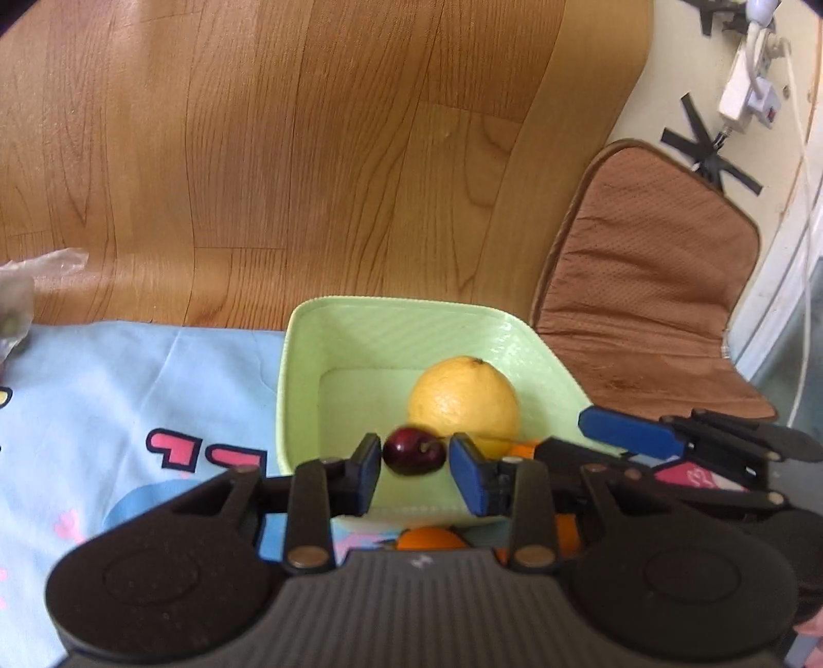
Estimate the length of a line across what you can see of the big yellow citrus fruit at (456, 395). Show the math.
Real span ~ 6.0 cm
Opposite edges: (418, 379), (519, 423)
Apparent span = sqrt((519 - 418)**2 + (423 - 379)**2) = 110 px
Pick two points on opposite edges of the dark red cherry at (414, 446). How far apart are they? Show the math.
Real span ~ 2.0 cm
Opposite edges: (414, 427), (414, 476)
Apparent span = 476 - 427 = 49 px
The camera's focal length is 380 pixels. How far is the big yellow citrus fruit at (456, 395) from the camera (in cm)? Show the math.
Depth = focal length * real span / apparent span = 380 * 6.0 / 110 = 20.7 cm
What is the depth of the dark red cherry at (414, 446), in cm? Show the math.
Depth = focal length * real span / apparent span = 380 * 2.0 / 49 = 15.5 cm
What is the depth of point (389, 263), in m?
0.34
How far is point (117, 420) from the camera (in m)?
0.18
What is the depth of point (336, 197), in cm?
29.0
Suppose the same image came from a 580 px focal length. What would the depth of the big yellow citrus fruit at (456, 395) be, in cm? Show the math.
Depth = focal length * real span / apparent span = 580 * 6.0 / 110 = 31.6 cm
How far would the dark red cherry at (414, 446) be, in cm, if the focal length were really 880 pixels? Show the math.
Depth = focal length * real span / apparent span = 880 * 2.0 / 49 = 35.9 cm
